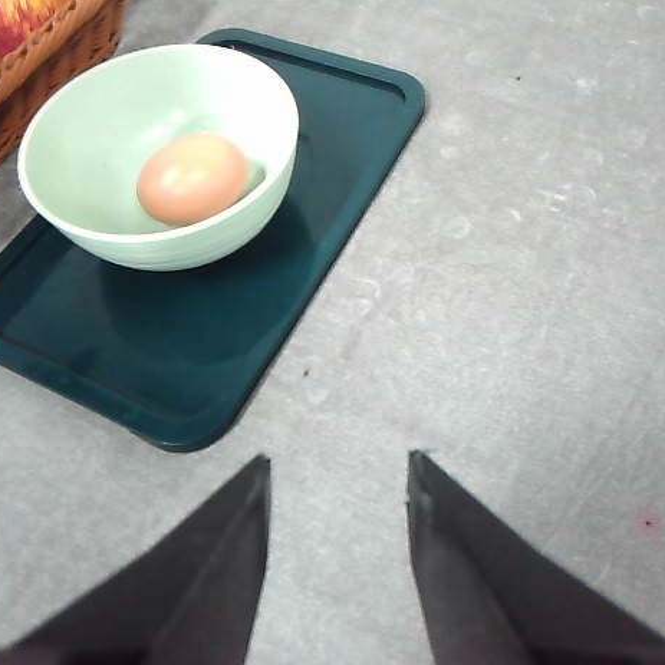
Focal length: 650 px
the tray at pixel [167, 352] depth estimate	31.5 cm
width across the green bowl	12.7 cm
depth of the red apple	37.4 cm
